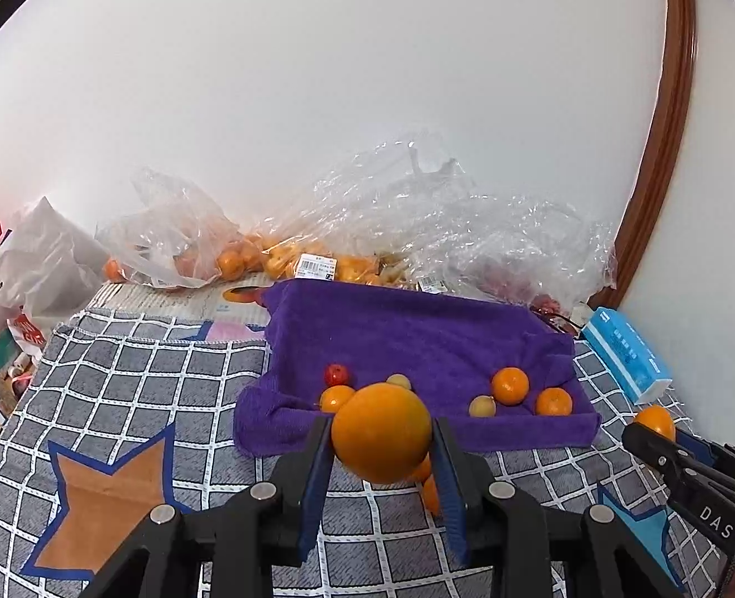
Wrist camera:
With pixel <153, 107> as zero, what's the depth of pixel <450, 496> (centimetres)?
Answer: -31.1 cm.
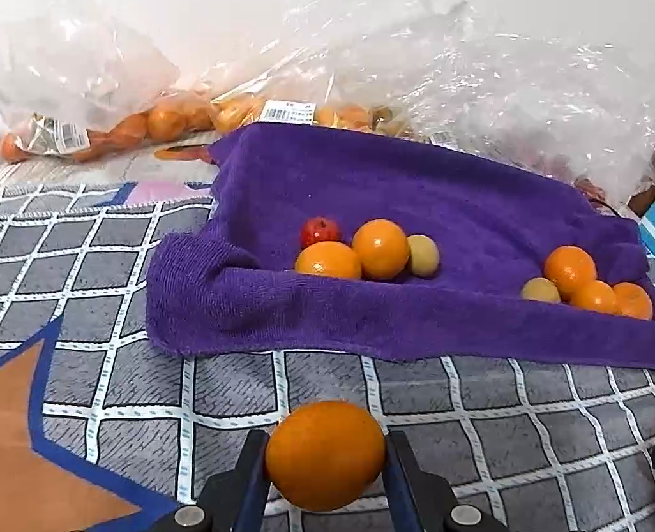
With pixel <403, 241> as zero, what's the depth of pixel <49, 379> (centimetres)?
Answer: -7.5 cm.
